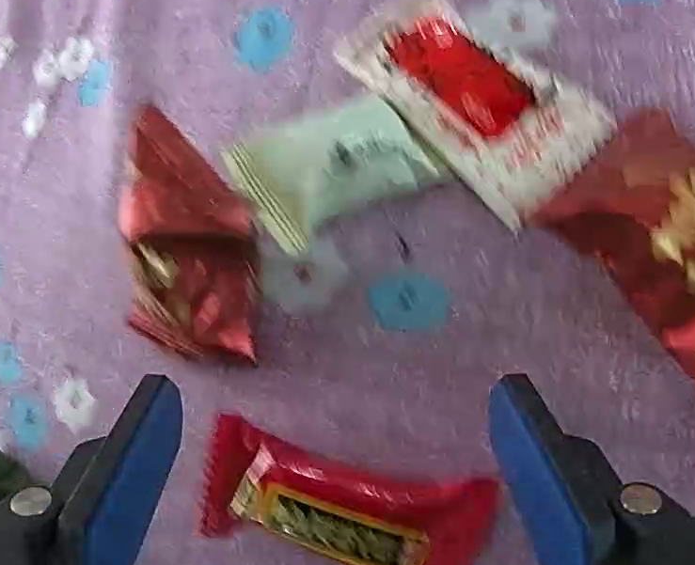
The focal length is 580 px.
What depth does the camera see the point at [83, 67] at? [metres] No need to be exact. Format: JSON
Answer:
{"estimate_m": 0.23}
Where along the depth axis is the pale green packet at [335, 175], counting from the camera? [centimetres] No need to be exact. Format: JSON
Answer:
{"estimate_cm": 14}
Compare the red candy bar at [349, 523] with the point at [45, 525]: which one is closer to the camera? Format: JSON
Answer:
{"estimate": "point at [45, 525]"}
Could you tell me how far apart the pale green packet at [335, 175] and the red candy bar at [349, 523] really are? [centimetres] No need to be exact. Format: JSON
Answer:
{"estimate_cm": 8}
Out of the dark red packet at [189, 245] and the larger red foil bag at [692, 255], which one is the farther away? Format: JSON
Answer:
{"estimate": "dark red packet"}
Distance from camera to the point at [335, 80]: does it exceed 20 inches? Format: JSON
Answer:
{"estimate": false}
